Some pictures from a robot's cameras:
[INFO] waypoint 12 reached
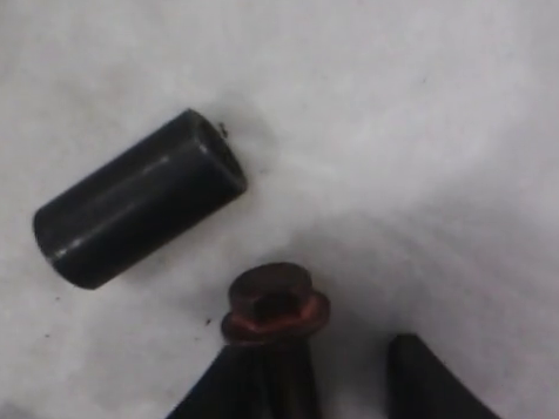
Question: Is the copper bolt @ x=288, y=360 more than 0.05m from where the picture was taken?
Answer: Yes

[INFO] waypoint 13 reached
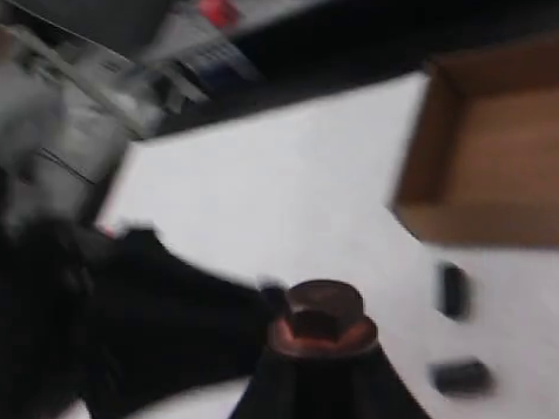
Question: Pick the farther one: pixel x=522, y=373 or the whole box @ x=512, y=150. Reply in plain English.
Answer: The whole box @ x=512, y=150 is further away.

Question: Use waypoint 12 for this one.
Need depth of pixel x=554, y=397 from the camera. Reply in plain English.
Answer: That's 0.118m.

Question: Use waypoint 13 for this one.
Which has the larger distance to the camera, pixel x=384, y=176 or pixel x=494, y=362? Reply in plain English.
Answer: Pixel x=384, y=176 lies farther out.

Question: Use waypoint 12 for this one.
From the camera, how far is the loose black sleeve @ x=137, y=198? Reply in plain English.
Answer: Roughly 0.096m.

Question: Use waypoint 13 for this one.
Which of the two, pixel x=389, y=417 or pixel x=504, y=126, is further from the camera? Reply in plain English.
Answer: Pixel x=504, y=126, it's more distant.

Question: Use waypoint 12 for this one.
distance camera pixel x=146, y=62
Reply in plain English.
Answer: 0.106m, roughly.

